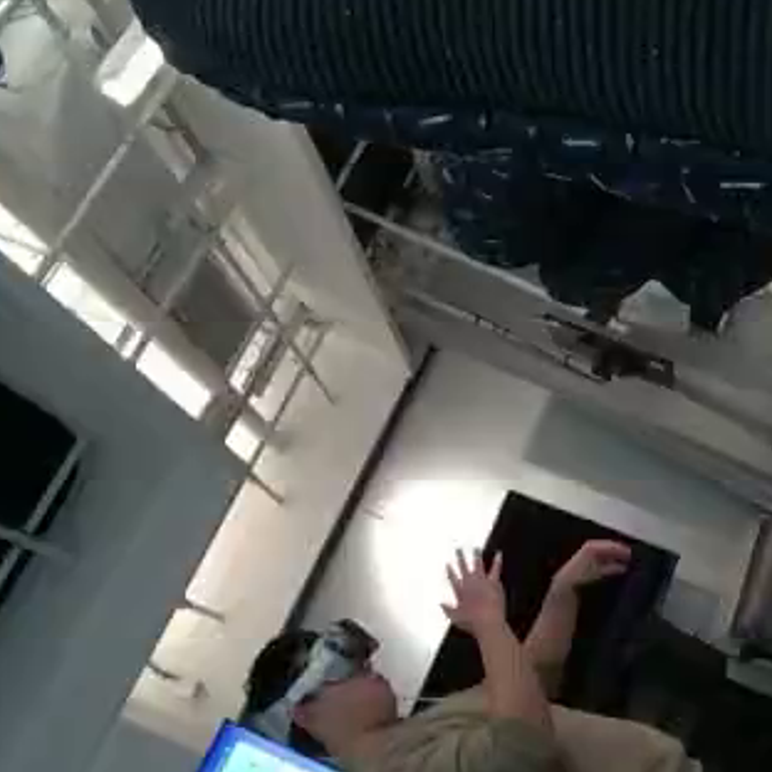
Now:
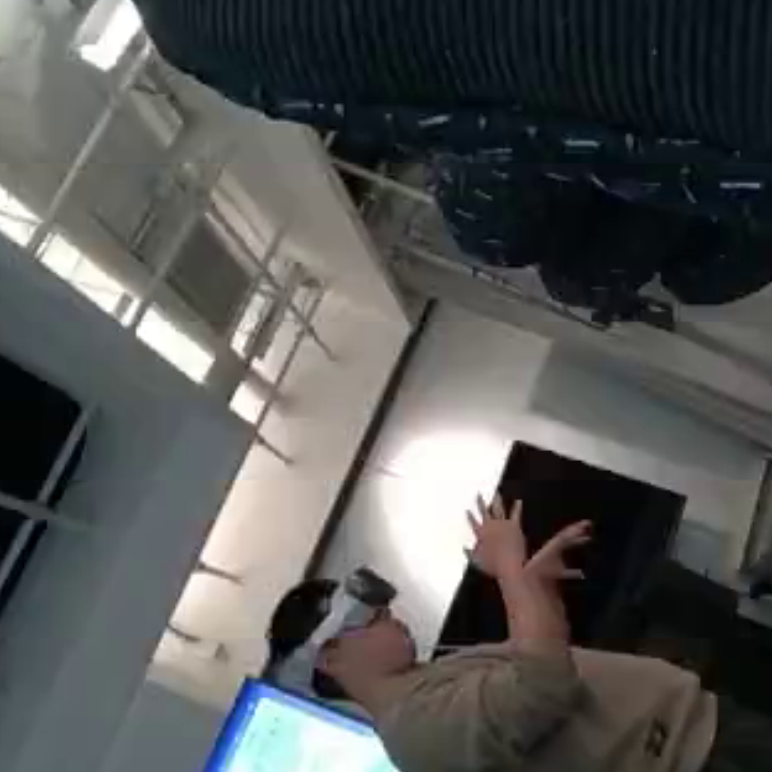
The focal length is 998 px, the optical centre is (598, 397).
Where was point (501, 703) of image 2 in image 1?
[478, 767]
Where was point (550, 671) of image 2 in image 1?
[529, 734]
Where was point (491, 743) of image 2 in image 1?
out of view
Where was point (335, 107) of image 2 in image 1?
on the gripper
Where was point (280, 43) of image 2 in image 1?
on the gripper
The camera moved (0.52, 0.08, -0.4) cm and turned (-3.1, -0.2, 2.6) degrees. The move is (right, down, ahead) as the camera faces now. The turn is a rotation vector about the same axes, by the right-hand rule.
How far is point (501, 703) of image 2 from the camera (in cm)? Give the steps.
Match in image 1: (478, 767)
Lens distortion: small
Corrected for the turn = (478, 767) rotated by (3.1, 0.2, -2.6) degrees = (499, 711)
Disparity in y = 711 − 703 = 8 px, too small to triangulate
Estimated depth ≈ 133.2 cm
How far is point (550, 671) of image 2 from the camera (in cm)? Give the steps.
Match in image 1: (529, 734)
Lens distortion: small
Corrected for the turn = (529, 734) rotated by (3.1, 0.2, -2.6) degrees = (548, 677)
Disparity in y = 677 − 671 = 6 px, too small to triangulate
Estimated depth ≈ 134.7 cm
